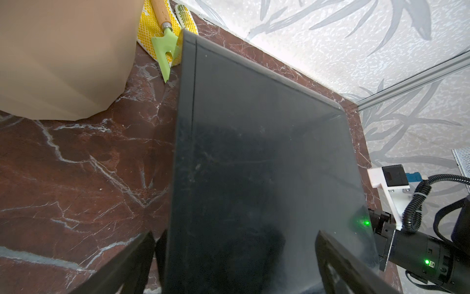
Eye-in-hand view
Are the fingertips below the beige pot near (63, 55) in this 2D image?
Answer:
Yes.
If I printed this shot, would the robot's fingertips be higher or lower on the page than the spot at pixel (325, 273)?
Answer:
The robot's fingertips are higher in the shot.
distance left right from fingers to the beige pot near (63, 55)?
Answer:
From here, 114 millimetres to the left.
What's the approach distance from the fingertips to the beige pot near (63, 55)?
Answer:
62 millimetres along the approach axis.
